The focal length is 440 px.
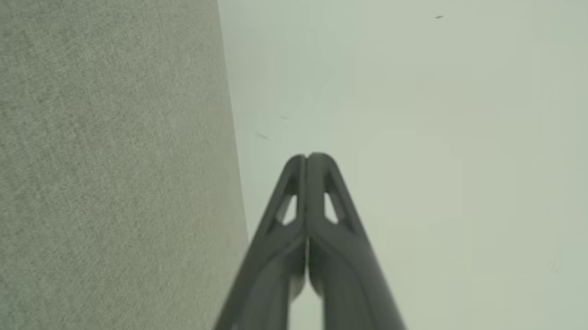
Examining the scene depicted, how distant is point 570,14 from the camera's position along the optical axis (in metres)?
0.52

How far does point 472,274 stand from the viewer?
653mm

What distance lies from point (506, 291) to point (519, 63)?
349 millimetres

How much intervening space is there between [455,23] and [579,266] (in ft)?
1.34

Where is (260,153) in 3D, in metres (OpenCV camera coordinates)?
(-0.049, -0.017, 0.644)

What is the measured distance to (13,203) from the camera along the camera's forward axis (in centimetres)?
19.3

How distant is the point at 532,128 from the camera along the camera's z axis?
576 millimetres

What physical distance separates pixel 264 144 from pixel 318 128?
0.08 m

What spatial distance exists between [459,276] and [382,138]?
9.81 inches

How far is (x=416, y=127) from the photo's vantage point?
1.949 feet

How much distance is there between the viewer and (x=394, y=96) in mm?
586

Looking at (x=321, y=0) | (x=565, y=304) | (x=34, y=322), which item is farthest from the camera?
(x=565, y=304)

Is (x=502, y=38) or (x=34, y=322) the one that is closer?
(x=34, y=322)

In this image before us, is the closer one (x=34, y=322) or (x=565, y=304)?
(x=34, y=322)

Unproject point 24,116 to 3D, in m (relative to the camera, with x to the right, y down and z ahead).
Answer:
(-0.123, -0.022, 0.197)

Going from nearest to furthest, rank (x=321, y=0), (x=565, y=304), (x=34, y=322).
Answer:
1. (x=34, y=322)
2. (x=321, y=0)
3. (x=565, y=304)

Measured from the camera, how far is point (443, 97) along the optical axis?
0.58 meters

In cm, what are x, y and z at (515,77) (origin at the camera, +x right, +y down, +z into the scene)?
(29.2, -11.5, 55.8)

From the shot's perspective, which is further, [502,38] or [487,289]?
[487,289]

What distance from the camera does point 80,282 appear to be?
24.0 centimetres

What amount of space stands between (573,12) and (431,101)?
20.0 centimetres

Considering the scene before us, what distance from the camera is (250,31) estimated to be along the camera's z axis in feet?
1.83

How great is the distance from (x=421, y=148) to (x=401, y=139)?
1.17 inches
